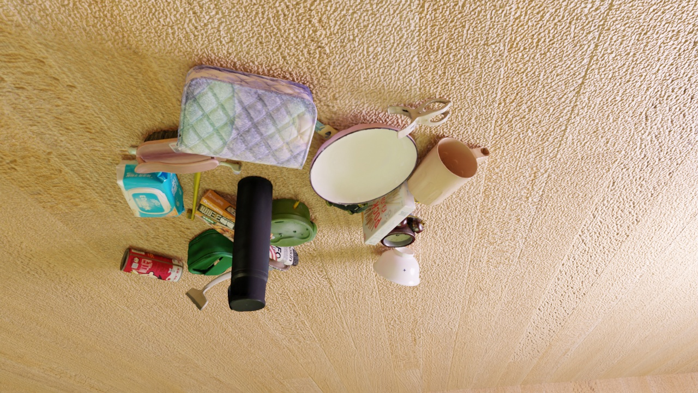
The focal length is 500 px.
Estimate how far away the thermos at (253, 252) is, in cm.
90.6
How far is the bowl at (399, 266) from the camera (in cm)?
119.0
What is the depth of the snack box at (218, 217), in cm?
99.4
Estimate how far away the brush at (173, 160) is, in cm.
81.4
